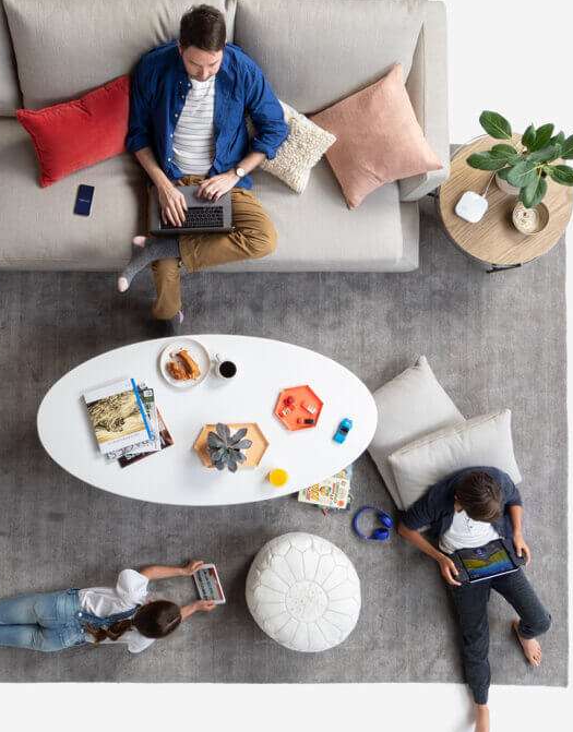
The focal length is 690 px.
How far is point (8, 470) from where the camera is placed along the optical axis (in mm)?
3009

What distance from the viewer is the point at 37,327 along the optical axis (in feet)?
10.0

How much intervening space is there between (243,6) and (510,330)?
173cm

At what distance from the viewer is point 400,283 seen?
3.08m

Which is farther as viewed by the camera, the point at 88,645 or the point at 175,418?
the point at 88,645

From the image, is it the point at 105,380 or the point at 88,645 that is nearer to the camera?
the point at 105,380

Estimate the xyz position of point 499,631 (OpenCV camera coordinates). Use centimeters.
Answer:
(92, 114, 300)

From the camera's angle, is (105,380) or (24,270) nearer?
(105,380)

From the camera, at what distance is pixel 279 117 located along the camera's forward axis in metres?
2.58

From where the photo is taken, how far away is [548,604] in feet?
9.93

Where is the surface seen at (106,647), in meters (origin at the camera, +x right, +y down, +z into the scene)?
(-0.75, 1.17, 2.96)

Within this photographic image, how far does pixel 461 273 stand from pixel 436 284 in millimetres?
126

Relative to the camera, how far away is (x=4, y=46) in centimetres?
256

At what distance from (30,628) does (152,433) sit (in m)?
1.06

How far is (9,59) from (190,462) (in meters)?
1.64

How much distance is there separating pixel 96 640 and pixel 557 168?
2557 mm

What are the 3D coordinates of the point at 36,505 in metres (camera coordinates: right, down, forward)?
(-1.06, 0.59, 3.00)

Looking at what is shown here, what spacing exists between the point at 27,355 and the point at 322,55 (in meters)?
1.74

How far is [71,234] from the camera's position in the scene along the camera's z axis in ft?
8.83

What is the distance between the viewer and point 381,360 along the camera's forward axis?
120 inches

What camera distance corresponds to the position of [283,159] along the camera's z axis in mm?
2656
